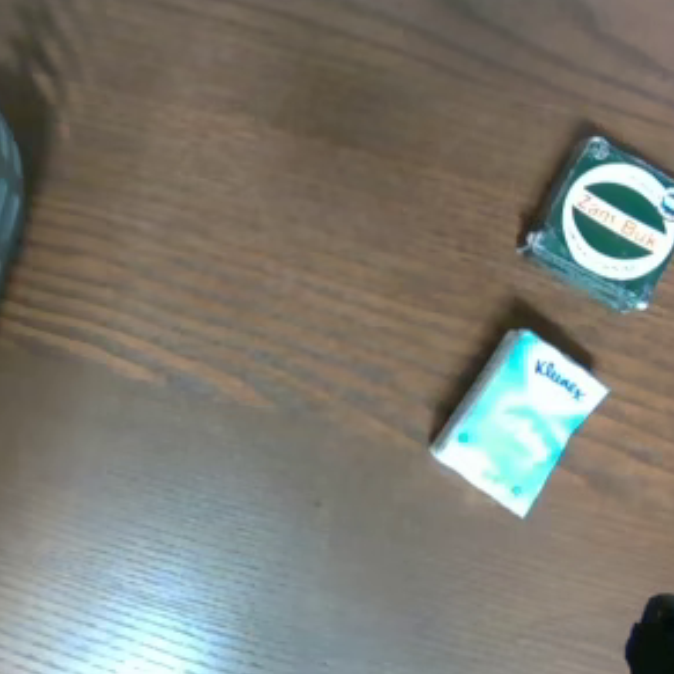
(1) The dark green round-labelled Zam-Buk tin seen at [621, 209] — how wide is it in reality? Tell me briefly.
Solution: Approximately 6 cm.
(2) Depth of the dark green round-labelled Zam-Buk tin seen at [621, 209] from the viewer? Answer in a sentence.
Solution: That's 36 cm.
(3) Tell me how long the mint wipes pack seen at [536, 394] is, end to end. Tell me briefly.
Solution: Roughly 7 cm.
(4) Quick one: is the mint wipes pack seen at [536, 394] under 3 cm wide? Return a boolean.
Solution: False
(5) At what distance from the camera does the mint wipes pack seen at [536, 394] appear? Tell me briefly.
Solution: Maybe 35 cm.
